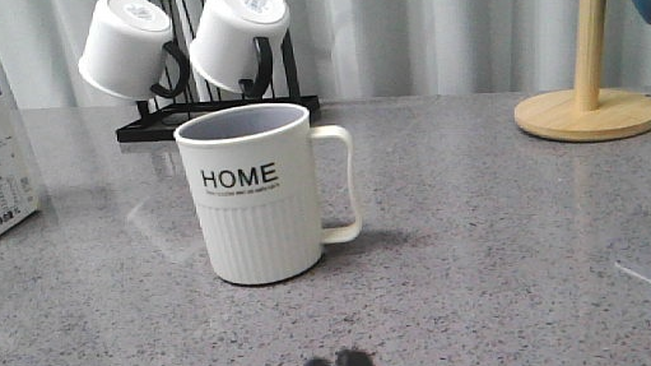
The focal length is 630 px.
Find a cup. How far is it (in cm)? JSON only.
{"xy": [249, 161], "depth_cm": 35.1}
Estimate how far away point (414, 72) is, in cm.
79.8
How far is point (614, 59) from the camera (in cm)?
71.7
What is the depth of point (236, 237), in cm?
37.6
